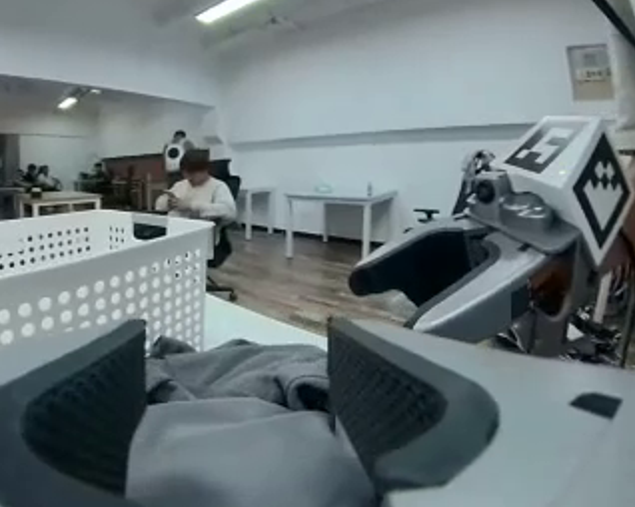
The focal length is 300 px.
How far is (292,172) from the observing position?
14.730ft

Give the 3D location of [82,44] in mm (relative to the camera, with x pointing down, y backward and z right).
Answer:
(-2482, -2351, -2814)

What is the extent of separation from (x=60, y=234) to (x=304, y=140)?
13.874ft

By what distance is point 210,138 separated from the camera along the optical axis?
4.82 metres

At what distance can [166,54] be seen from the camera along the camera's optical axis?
3.42 metres

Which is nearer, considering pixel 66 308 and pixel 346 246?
pixel 66 308

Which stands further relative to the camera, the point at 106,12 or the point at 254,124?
the point at 254,124

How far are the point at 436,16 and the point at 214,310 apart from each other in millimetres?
4039

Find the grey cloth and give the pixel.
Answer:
(240, 464)

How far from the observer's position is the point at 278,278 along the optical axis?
3100 mm

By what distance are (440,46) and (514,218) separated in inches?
154.65

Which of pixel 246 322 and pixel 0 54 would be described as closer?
pixel 246 322

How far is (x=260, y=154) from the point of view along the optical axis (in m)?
4.63

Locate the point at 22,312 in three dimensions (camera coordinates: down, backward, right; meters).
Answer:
(0.053, -0.144, -0.187)

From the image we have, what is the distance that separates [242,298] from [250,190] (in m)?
2.19

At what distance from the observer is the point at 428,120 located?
3429 millimetres

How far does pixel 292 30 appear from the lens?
365.9cm

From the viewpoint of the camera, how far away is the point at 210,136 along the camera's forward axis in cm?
478.0
